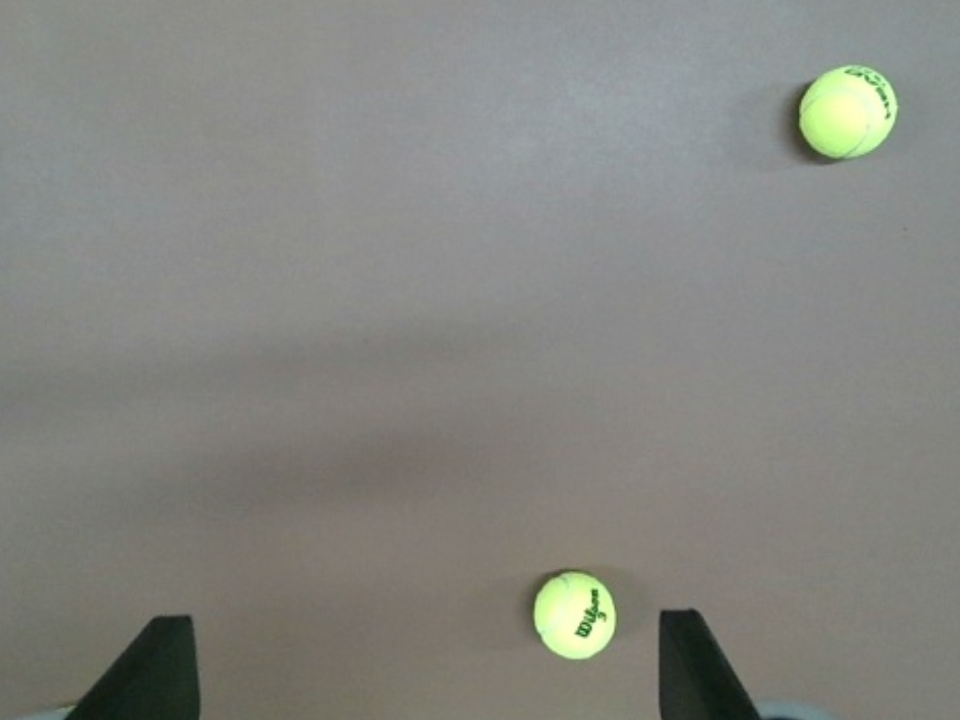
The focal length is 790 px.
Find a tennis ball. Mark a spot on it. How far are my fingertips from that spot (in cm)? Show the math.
Where the fingertips would meet: at (428, 623), depth ~ 16.4 cm
Tennis ball: at (849, 104), depth ~ 56.8 cm
Ahead = object depth - fingertip depth = 56.8 - 16.4 = 40.4 cm
Right of the fingertips ~ 27.9 cm
Down from the fingertips ~ -22.8 cm
Distance = sqrt(ahead**2 + right**2 + down**2) = sqrt(40.4**2 + 27.9**2 + (-22.8)**2) = 54.1 cm
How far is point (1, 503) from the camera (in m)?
0.69
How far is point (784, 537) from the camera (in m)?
0.69
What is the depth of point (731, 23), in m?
0.61
